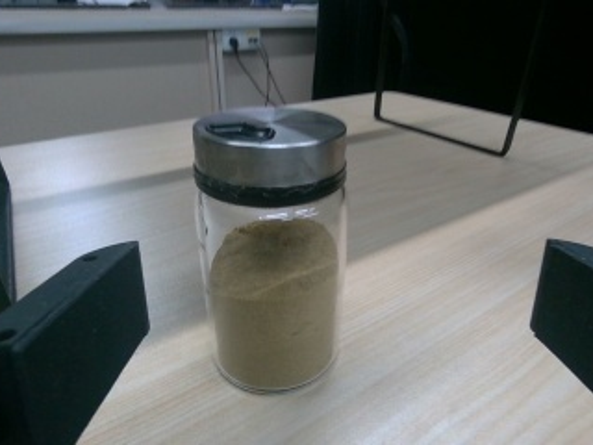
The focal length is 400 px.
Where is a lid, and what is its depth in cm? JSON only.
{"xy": [269, 151], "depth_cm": 15.2}
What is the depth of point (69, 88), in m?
1.54
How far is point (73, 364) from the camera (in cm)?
6.6
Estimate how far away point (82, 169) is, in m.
0.47
